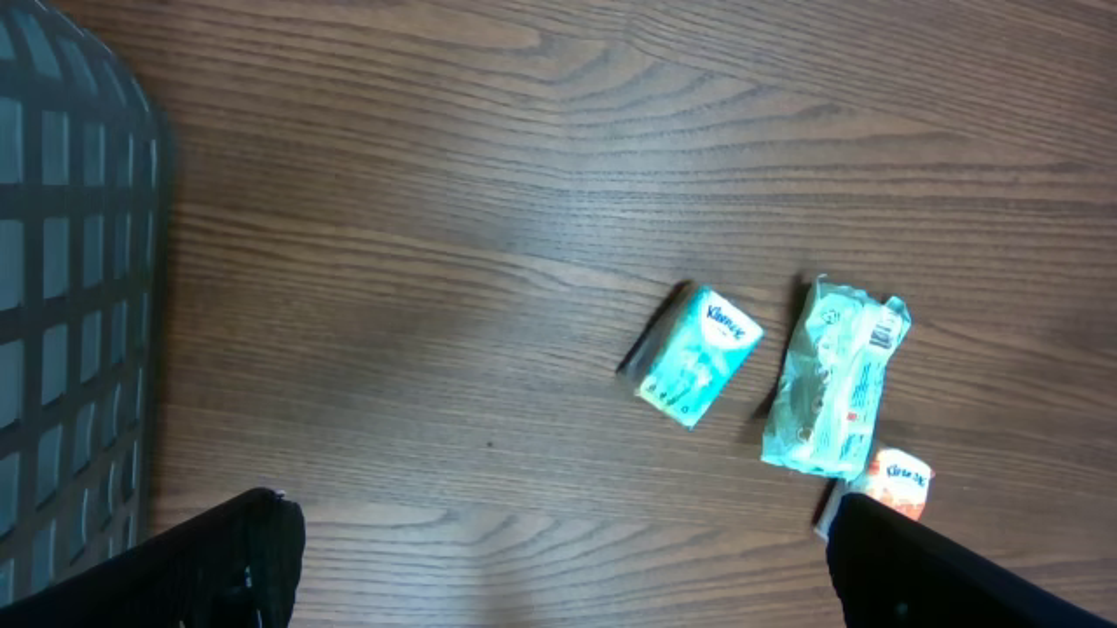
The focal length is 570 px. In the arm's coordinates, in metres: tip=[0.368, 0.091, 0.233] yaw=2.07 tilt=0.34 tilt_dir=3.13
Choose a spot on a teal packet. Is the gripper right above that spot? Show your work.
Teal packet: at (700, 339)
Spot straight below the gripper: (489, 305)
Error right in the picture ≈ 0.118 m
Error up in the picture ≈ -0.017 m
Picture right, in the arm's axes = (cos(yaw), sin(yaw)) = (cos(2.07), sin(2.07)) = (-0.479, 0.878)
Picture up, in the arm's axes = (-sin(yaw), cos(yaw)) = (-0.878, -0.479)
Move = error right × picture right + error up × picture up = 0.118 × (-0.479, 0.878) + (-0.017) × (-0.878, -0.479) = (-0.042, 0.112) m
Target = tip + move = (0.368, 0.091) + (-0.042, 0.112) = (0.326, 0.203) m
Length of the move = √((-0.042)² + 0.112²) = 0.120 m
Lined up (within 0.02 m)? 0.120 ≥ 0.02, so no
